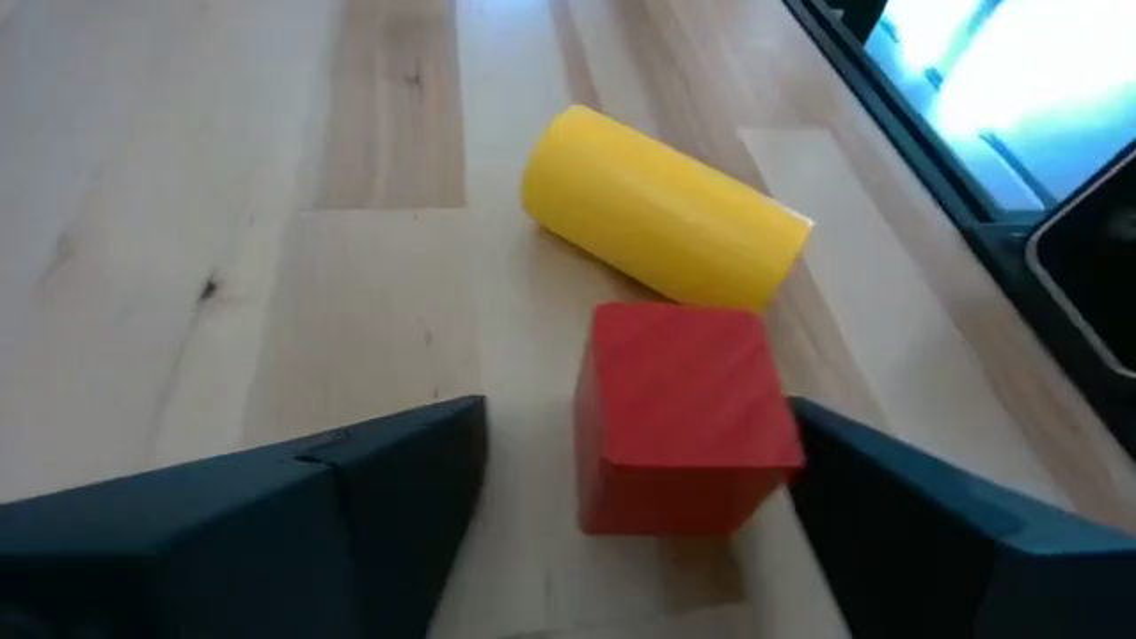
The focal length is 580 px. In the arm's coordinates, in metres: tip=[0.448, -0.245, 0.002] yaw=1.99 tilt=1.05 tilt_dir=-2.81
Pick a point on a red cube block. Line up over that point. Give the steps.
Red cube block: pixel (684, 418)
Spot straight below the gripper: (627, 425)
Offset right in the picture ≈ 0.002 m
Offset up in the picture ≈ -0.012 m
Picture right, in the arm's axes = (cos(yaw), sin(yaw)) = (cos(1.99), sin(1.99)) = (-0.407, 0.913)
Picture up, in the arm's axes = (-sin(yaw), cos(yaw)) = (-0.913, -0.407)
Move = offset right · picture right + offset up · picture up = 0.002 · (-0.407, 0.913) + (-0.012) · (-0.913, -0.407) = (0.010, 0.007) m
Goal = tip + move = (0.448, -0.245) + (0.010, 0.007) = (0.458, -0.238) m
Distance to move = √(0.010² + 0.007²) = 0.012 m
Lined up before moving (within 0.02 m)? 0.012 < 0.02, so yes
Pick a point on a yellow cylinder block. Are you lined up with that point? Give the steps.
Yellow cylinder block: pixel (661, 210)
Spot straight below the gripper: (627, 425)
Offset right in the picture ≈ 0.005 m
Offset up in the picture ≈ 0.037 m
Picture right, in the arm's axes = (cos(yaw), sin(yaw)) = (cos(1.99), sin(1.99)) = (-0.407, 0.913)
Picture up, in the arm's axes = (-sin(yaw), cos(yaw)) = (-0.913, -0.407)
Move = offset right · picture right + offset up · picture up = 0.005 · (-0.407, 0.913) + 0.037 · (-0.913, -0.407) = (-0.036, -0.010) m
Goal = tip + move = (0.448, -0.245) + (-0.036, -0.010) = (0.412, -0.255) m
Distance to move = √((-0.036)² + (-0.010)²) = 0.037 m
Lined up (within 0.02 m)? 0.037 ≥ 0.02, so no
